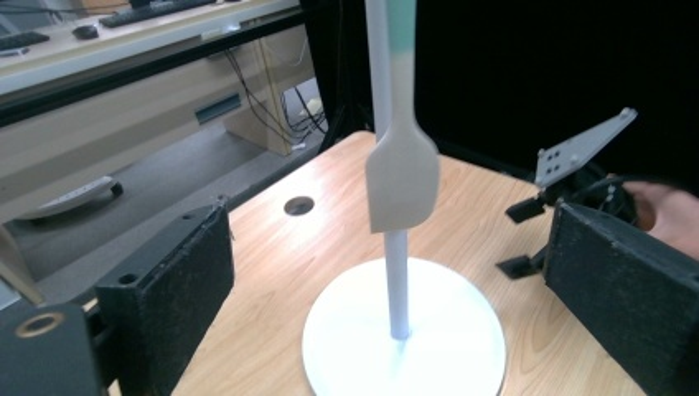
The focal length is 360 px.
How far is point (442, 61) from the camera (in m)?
1.350
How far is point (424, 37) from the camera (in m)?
1.346
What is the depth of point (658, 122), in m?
0.995
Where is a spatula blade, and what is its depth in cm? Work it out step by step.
Location: (403, 177)
Edge pixels: (366, 180), (437, 174)
Apparent size = √((437 − 366)² + (180 − 174)²) = 71 px
True size ≈ 4.5 cm
Distance from the camera = focal length × true size ÷ apparent size = 360 × 4.5 ÷ 71 = 22.8 cm
